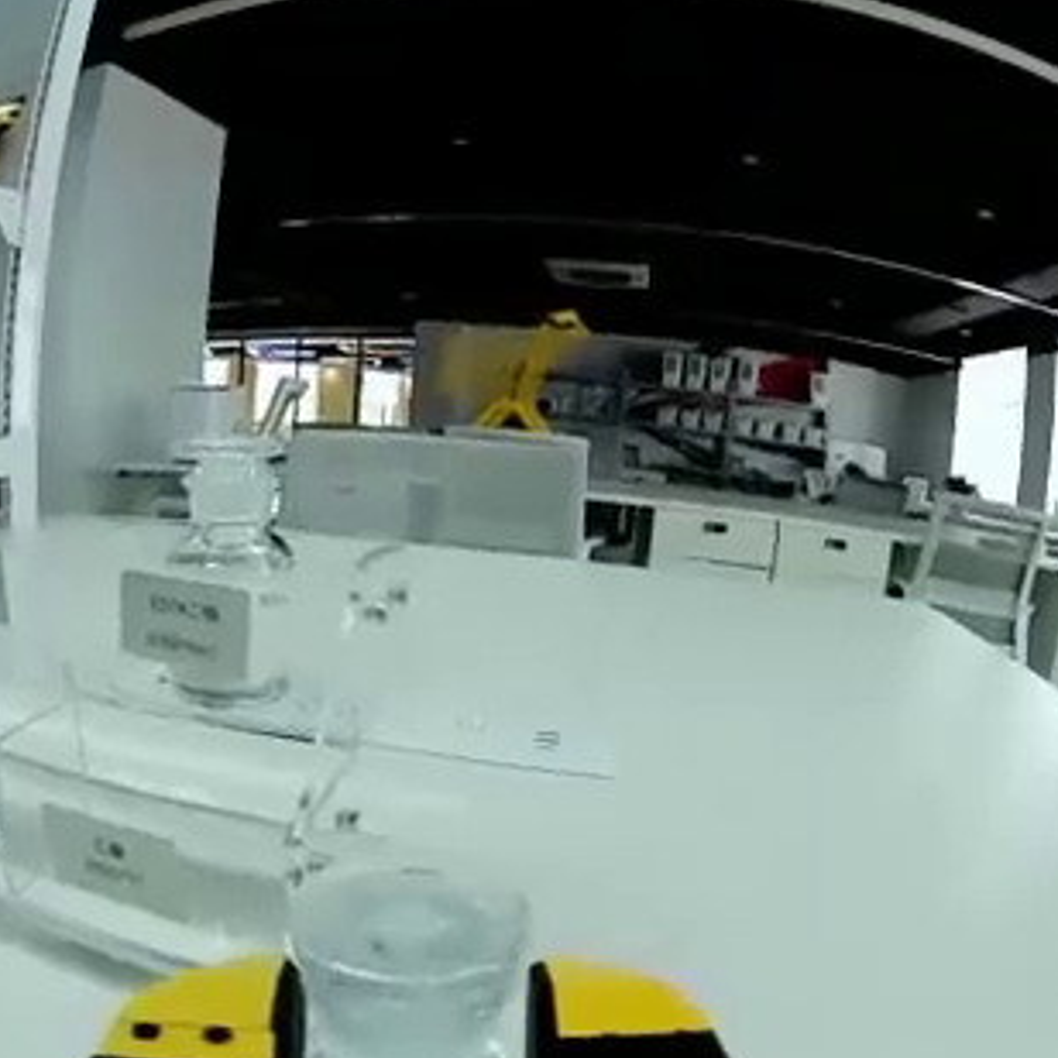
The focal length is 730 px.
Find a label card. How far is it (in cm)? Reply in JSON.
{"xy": [183, 626], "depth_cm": 22.5}
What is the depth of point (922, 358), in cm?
458.5
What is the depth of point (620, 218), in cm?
416.3
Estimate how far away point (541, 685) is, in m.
0.475
